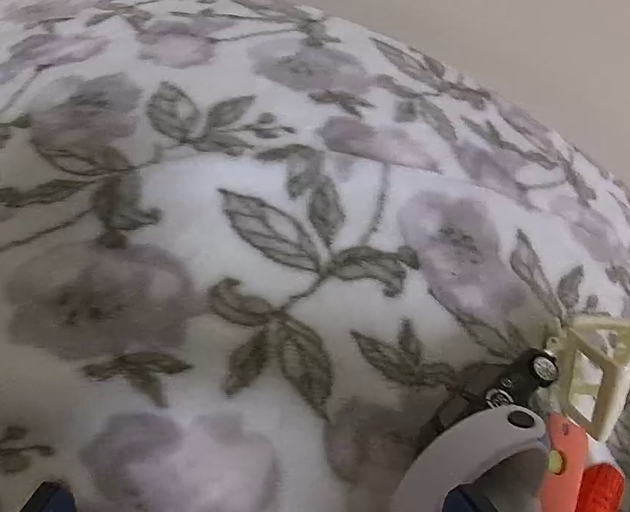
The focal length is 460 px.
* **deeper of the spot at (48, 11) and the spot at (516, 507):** The spot at (48, 11)
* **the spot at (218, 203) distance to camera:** 197 mm
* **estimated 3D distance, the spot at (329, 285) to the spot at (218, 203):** 60 mm
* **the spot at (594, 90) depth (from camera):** 307 mm
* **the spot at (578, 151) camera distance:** 327 mm
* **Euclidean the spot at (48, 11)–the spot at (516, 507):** 407 mm
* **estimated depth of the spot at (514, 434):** 120 mm
